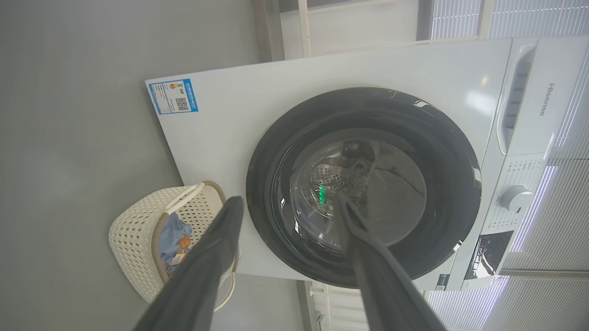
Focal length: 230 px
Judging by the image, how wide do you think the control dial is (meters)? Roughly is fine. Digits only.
0.06
